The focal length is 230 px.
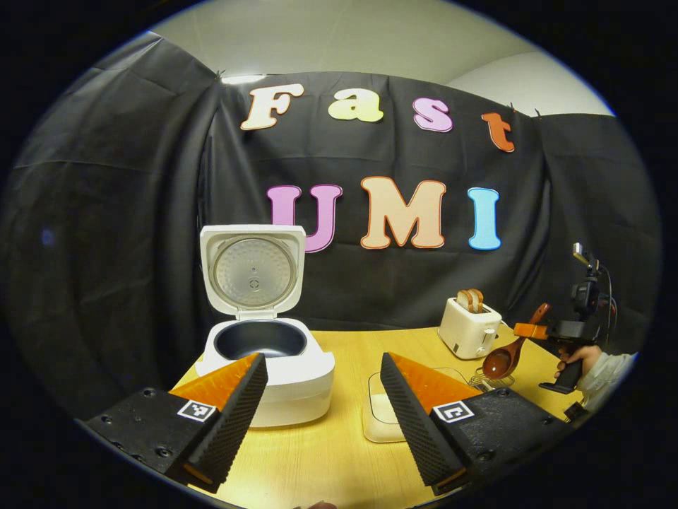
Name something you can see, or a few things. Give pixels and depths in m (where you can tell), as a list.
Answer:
- white rice cooker (271, 368)
- wooden table (327, 452)
- white toaster (469, 329): 0.497 m
- wire chopstick holder (490, 384)
- pale shallow container (380, 413): 0.327 m

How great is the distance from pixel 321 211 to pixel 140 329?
76.3 centimetres

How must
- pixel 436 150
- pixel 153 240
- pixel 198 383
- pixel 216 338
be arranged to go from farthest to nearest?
pixel 436 150 → pixel 153 240 → pixel 216 338 → pixel 198 383

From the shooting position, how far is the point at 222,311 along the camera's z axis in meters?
0.474

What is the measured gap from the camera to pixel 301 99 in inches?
29.79

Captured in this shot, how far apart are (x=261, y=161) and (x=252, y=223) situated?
0.296 meters

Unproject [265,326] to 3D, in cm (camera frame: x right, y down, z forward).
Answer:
(-17.5, 19.8, 49.8)

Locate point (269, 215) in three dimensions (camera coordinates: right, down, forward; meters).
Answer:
(-0.274, -0.175, 0.852)

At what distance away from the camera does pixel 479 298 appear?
21.16 inches

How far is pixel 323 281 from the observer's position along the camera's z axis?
845 millimetres

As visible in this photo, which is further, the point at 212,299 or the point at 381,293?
the point at 381,293

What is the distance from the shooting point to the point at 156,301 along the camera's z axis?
526 millimetres

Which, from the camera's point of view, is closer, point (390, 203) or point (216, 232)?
point (216, 232)

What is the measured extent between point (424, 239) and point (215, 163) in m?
0.881

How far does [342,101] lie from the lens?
743mm

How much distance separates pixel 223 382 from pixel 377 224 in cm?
76.1

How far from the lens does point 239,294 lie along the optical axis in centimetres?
48.4

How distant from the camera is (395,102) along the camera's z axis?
2.308ft
